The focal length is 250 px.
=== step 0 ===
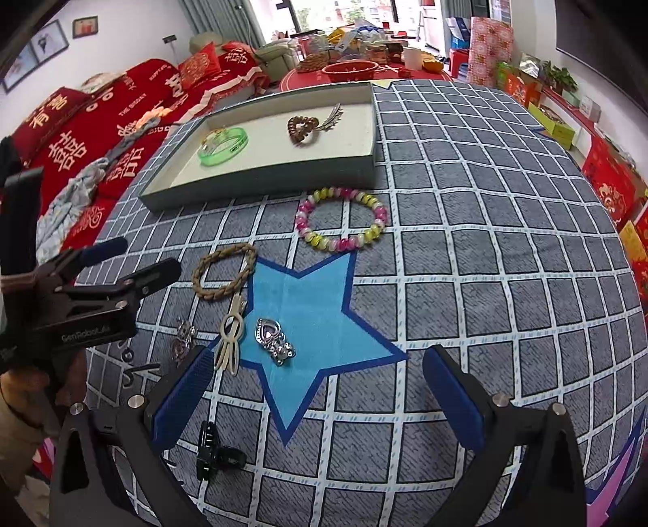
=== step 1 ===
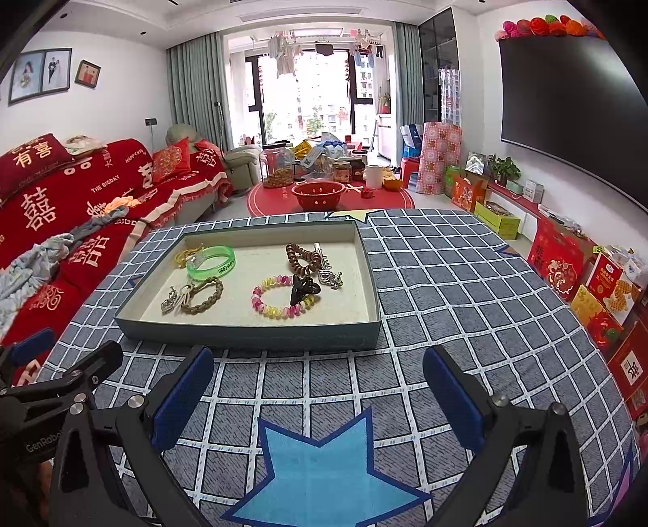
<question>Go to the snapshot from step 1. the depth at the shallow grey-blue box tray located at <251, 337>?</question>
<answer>The camera is 21.0 centimeters from the shallow grey-blue box tray located at <251, 337>.</answer>
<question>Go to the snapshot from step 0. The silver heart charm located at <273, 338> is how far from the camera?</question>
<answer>15.3 centimeters from the camera.</answer>
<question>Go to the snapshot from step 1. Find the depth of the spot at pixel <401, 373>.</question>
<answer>Around 19.3 centimeters.</answer>
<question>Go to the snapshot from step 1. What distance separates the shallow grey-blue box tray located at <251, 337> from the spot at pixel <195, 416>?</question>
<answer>Around 8.8 centimeters.</answer>
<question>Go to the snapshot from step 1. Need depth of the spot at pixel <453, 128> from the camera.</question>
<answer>It's 187.8 centimeters away.</answer>
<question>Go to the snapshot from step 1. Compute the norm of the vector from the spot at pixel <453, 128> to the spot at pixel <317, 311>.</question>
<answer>roughly 259.8 centimeters</answer>
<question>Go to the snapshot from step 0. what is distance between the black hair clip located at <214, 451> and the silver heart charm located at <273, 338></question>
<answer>About 8.5 centimeters, straight-line.</answer>
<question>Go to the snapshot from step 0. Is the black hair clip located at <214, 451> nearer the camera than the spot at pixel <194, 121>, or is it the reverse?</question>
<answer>The black hair clip located at <214, 451> is the nearer one.</answer>
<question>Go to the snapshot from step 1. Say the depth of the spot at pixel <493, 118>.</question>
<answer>164.5 centimeters.</answer>
